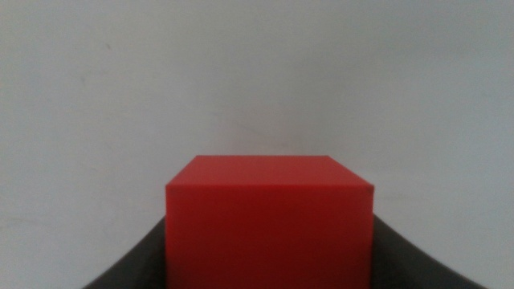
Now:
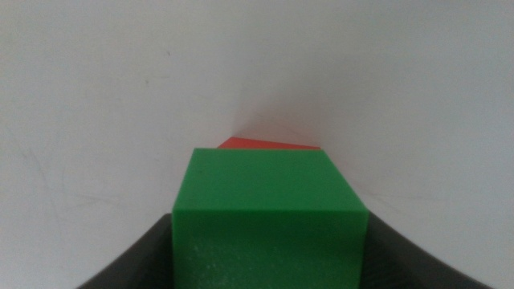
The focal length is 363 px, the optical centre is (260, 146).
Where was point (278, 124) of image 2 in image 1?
[231, 122]
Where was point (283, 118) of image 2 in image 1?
[237, 115]
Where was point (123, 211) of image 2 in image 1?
[51, 231]
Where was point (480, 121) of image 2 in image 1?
[442, 113]
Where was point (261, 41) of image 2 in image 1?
[209, 30]
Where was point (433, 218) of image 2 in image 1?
[400, 218]
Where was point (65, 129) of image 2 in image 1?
out of view
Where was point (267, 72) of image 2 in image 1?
[217, 65]
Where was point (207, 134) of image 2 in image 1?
[151, 136]
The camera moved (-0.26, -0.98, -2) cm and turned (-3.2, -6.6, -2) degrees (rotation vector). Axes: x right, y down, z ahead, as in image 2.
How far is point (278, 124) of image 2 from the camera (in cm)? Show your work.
Same point in image 1: (231, 122)
Lens distortion: small
Without the rotation = (231, 122) rotated by (3.2, 6.6, 2) degrees = (274, 101)
Shift in y = 101 - 124 = -23 px
Pixels from centre = 101 - 146 = -45 px
Depth = (focal length × move down - pixels from centre × move ahead) / shift = (363 × (-0.98) - (-45) × (-2)) / (-23) = (-355.74 - 90) / (-23) = -445.74 / (-23) = 19.4 cm
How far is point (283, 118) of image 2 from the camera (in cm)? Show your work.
Same point in image 1: (237, 115)
Lens distortion: small
Without the rotation = (237, 115) rotated by (3.2, 6.6, 2) degrees = (280, 94)
Shift in y = 94 - 118 = -24 px
Pixels from centre = 94 - 146 = -52 px
Depth = (focal length × move down - pixels from centre × move ahead) / shift = (363 × (-0.98) - (-52) × (-2)) / (-24) = (-355.74 - 104) / (-24) = -459.74 / (-24) = 19.2 cm
